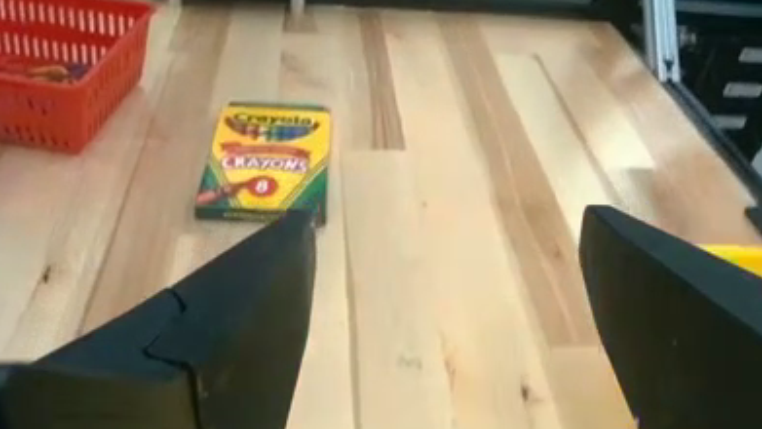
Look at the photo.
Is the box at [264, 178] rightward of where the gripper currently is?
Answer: no
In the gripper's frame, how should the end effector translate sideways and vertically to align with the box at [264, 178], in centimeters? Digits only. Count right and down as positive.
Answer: -9.0, 9.9
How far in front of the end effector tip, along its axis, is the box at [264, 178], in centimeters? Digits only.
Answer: 23.7
